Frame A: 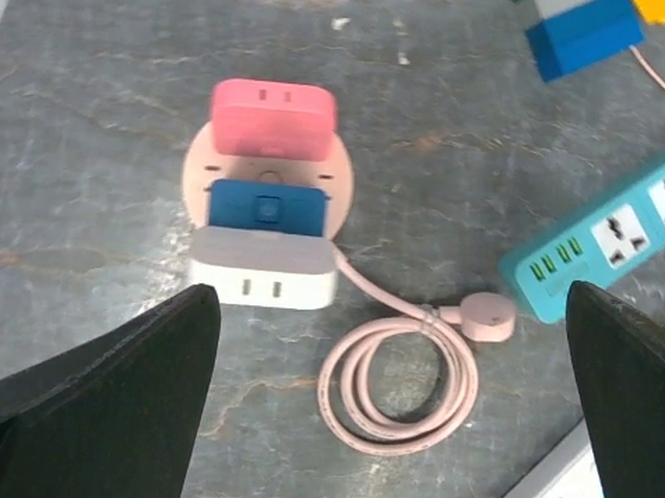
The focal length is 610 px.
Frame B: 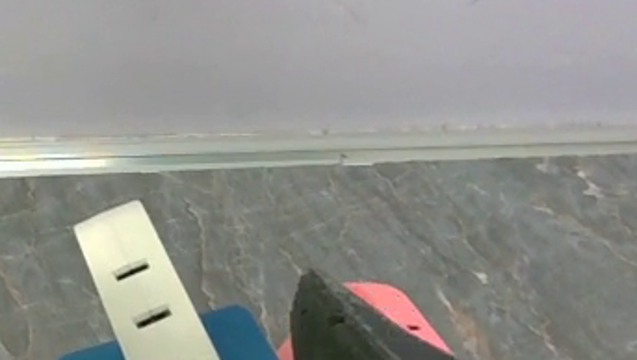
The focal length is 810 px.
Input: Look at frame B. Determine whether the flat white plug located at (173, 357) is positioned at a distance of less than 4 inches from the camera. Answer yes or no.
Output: No.
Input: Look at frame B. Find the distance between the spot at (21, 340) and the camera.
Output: Around 12.1 inches.
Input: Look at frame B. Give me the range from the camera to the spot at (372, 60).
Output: Depth: 19.1 inches.
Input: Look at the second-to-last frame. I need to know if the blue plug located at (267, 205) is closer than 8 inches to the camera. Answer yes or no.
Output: No.
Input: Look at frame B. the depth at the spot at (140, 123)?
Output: That's 18.7 inches.
